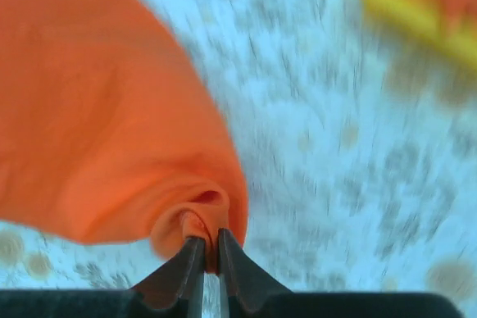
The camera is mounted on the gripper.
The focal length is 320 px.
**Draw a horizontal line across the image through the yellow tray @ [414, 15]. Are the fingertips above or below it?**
In the image, the fingertips are below the yellow tray @ [414, 15].

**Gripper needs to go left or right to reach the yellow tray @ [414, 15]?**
My answer: right.

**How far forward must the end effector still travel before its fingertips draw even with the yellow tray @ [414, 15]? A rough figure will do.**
16 cm.

